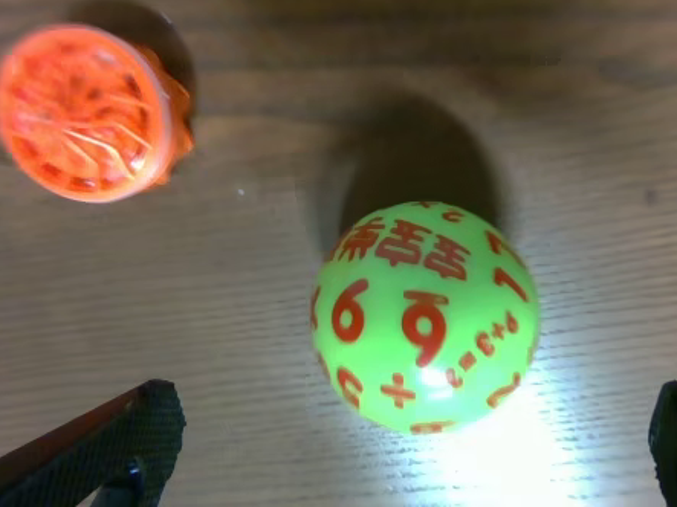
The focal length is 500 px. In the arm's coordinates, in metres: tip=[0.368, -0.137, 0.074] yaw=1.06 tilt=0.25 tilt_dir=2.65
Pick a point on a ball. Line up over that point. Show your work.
Ball: pixel (425, 303)
Where the gripper would land: (403, 359)
Error right in the image ≈ 0.005 m
Error up in the image ≈ 0.013 m
Image right, in the arm's axes = (cos(yaw), sin(yaw)) = (cos(1.06), sin(1.06)) = (0.489, 0.872)
Image up, in the arm's axes = (-sin(yaw), cos(yaw)) = (-0.872, 0.489)
Move = error right × image right + error up × image up = 0.005 × (0.489, 0.872) + 0.013 × (-0.872, 0.489) = (-0.009, 0.011) m
Target = tip + move = (0.368, -0.137) + (-0.009, 0.011) = (0.359, -0.126) m
Distance to move = √((-0.009)² + 0.011²) = 0.014 m
Lined up before moving (within 0.02 m)? 0.014 < 0.02, so yes
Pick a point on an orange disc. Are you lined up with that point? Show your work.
Orange disc: pixel (89, 101)
Where the gripper would land: (403, 359)
Error right in the image ≈ -0.094 m
Error up in the image ≈ 0.061 m
Image right, in the arm's axes = (cos(yaw), sin(yaw)) = (cos(1.06), sin(1.06)) = (0.489, 0.872)
Image up, in the arm's axes = (-sin(yaw), cos(yaw)) = (-0.872, 0.489)
Move = error right × image right + error up × image up = -0.094 × (0.489, 0.872) + 0.061 × (-0.872, 0.489) = (-0.099, -0.052) m
Target = tip + move = (0.368, -0.137) + (-0.099, -0.052) = (0.269, -0.189) m
Distance to move = √((-0.099)² + (-0.052)²) = 0.112 m
Lined up (within 0.02 m)? 0.112 ≥ 0.02, so no
